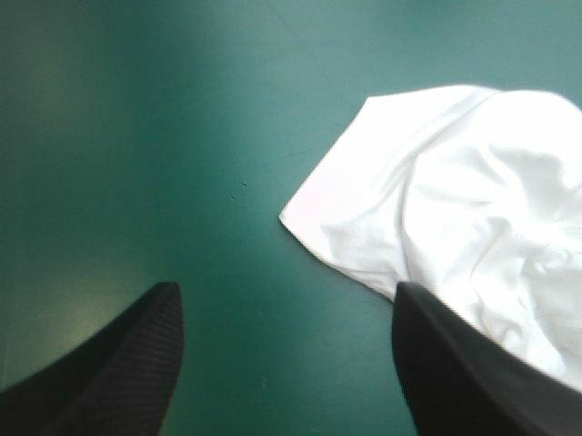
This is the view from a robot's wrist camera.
Let me know the depth of the point at <464, 179>.
34.5 cm

Let me know the depth of the T-shirt near <455, 199>.
34.3 cm

Let me know the depth of the point at <18, 67>.
35.9 cm

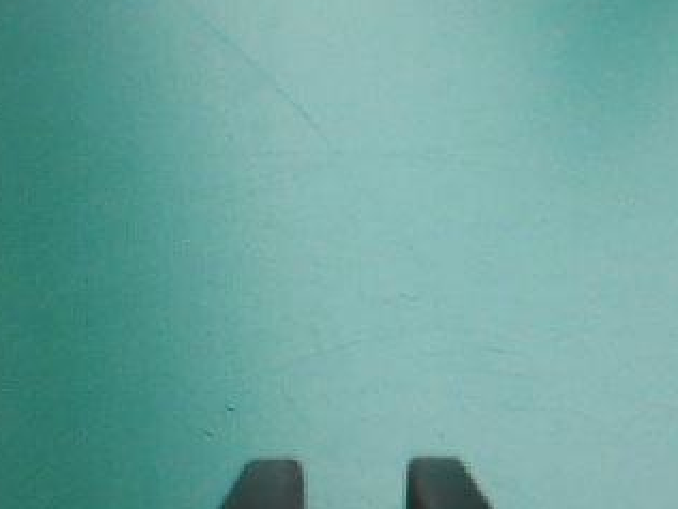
Let me know the depth of the point at <561, 471>.
42.6 cm

Let me know the depth of the point at <311, 317>.
45.1 cm

Let me know the depth of the point at <465, 95>.
49.6 cm

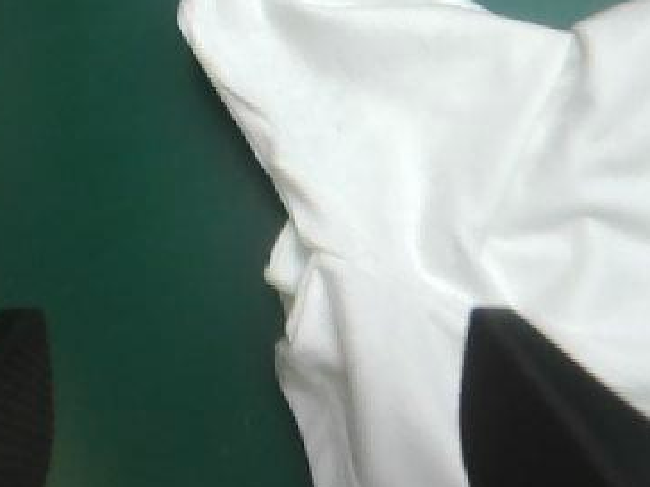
Let me know the depth of the T-shirt near <491, 200>.
33.9 cm

Let me know the depth of the point at <622, 359>.
33.4 cm

Let me know the depth of the point at <425, 297>.
34.1 cm

